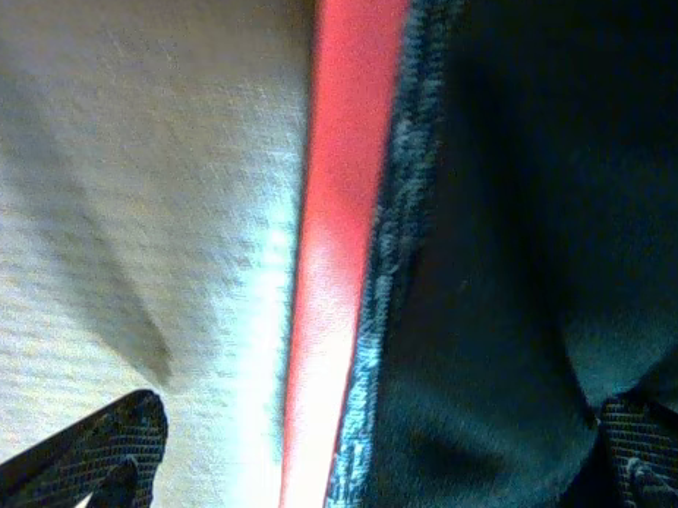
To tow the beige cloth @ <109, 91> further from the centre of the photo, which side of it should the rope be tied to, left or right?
Left
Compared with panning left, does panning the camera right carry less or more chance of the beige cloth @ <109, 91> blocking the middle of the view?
Less
